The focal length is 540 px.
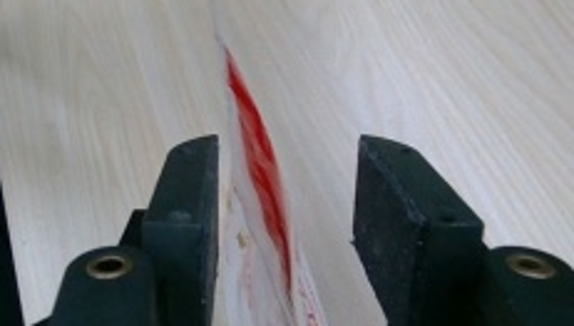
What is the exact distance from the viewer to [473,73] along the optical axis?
38.2 cm

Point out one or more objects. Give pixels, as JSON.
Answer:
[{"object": "pouch", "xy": [264, 185]}]

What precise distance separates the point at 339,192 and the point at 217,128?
0.090m

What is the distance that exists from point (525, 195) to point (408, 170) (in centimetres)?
28.8

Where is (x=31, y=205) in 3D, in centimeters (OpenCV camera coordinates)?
(-16.1, 2.7, 32.7)

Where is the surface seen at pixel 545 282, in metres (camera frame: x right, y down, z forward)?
(0.031, 0.015, 0.069)

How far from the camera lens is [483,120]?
0.367 meters

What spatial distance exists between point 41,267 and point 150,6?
0.660 feet

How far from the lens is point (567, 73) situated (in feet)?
1.264

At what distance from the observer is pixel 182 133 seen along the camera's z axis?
0.352 meters

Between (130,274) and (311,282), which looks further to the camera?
(311,282)

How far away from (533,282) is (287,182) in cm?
27.6

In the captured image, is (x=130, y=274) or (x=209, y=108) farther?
(x=209, y=108)

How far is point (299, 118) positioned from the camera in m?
0.361

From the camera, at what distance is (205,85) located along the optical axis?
1.206 feet

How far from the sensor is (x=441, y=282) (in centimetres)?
7.8

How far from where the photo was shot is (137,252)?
70 millimetres

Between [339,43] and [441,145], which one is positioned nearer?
[441,145]
